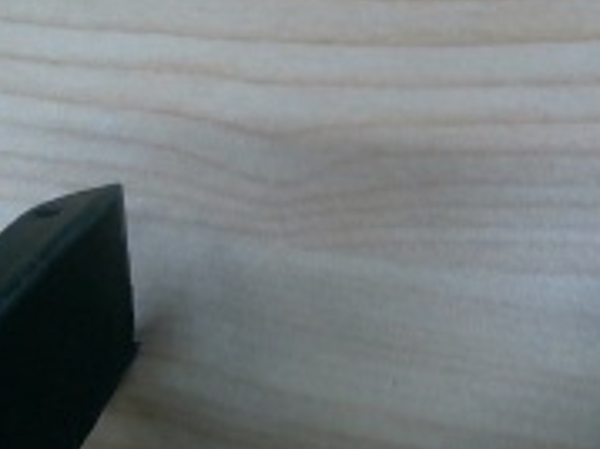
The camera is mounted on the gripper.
Prompt: Please estimate how far the point at 383,319 lies from the point at 115,122. [m] Return JSON.
Response: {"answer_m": 0.054}

Prompt: How far does the point at 544,403 lie from the point of view of this shot, in m? Return JSON.
Response: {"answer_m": 0.096}

Prompt: Depth to the point at 427,276, please. [m] Return JSON.
Response: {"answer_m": 0.105}

Prompt: As seen in the photo, which lies farther from the camera: the point at 179,28 or the point at 481,242? Return JSON.
Response: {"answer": "point at 179,28"}

Prompt: Depth reading at the point at 206,249, in m? Return JSON.
Response: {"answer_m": 0.109}

